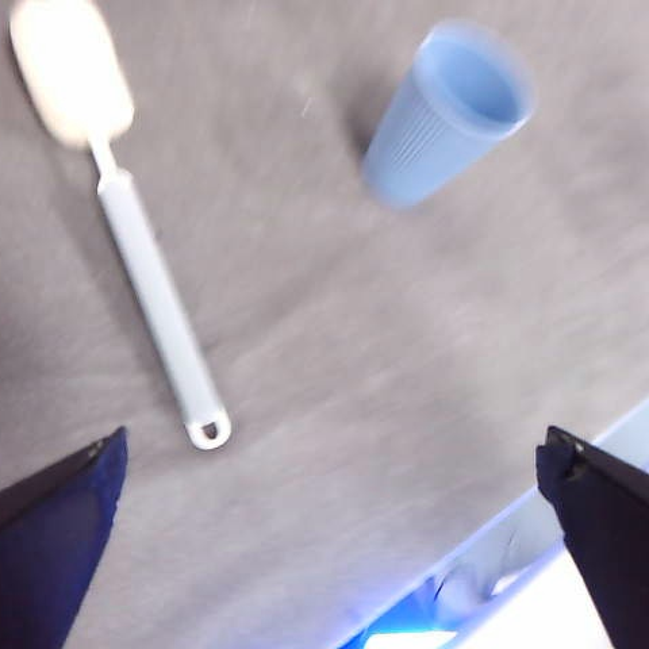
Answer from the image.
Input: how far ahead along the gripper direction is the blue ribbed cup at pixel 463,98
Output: 34.2cm
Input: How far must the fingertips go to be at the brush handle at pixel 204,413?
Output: 21.3cm
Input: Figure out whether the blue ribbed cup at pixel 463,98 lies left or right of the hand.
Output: right
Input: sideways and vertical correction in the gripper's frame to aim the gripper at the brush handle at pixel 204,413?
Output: 7.1cm left and 8.9cm down
